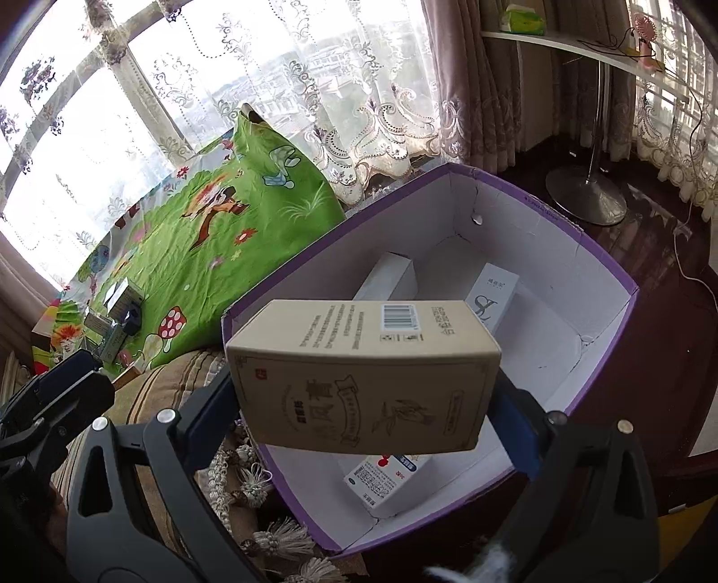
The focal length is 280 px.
> I want the one farther from the camera, the point at (536, 381) or the point at (184, 435).
point at (536, 381)
> the point at (325, 380) vs the point at (381, 64), which is further away
point at (381, 64)
> camera to the point at (253, 177) distance pls
Give it in centimeters. Leave out the unit.
41.4
> Please report the distance between the lens and the point at (374, 227). Give it in centimeters. Leave out the unit.
28.5
